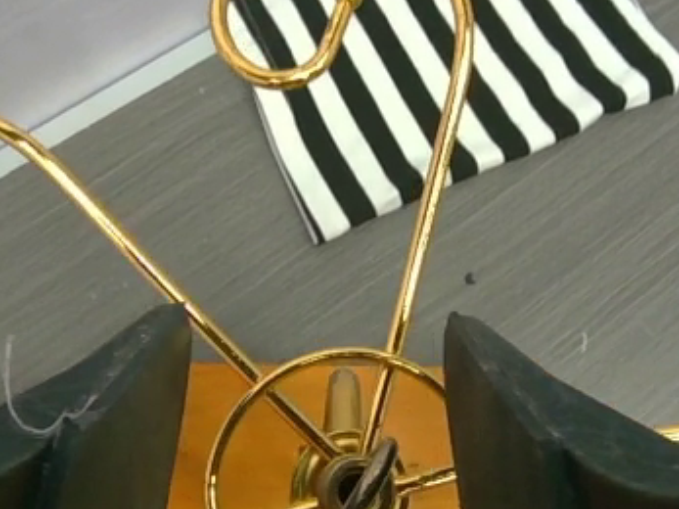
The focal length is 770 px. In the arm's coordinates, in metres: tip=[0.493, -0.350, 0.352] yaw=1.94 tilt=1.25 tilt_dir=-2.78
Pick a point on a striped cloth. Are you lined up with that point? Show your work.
Striped cloth: at (570, 51)
Where the gripper would land if lowered straight down: (315, 460)
Gap right in the image ~ 0.177 m
Gap up in the image ~ 0.275 m
Image right, in the arm's axes = (cos(yaw), sin(yaw)) = (cos(1.94), sin(1.94)) = (-0.361, 0.933)
Image up, in the arm's axes = (-sin(yaw), cos(yaw)) = (-0.933, -0.361)
Move = gap right * image right + gap up * image up = 0.177 * (-0.361, 0.933) + 0.275 * (-0.933, -0.361) = (-0.320, 0.066) m
Target = tip + move = (0.493, -0.350) + (-0.320, 0.066) = (0.173, -0.284) m
Distance to move = sqrt((-0.320)**2 + 0.066**2) = 0.327 m
Lined up (within 0.02 m)? 0.327 >= 0.02, so no
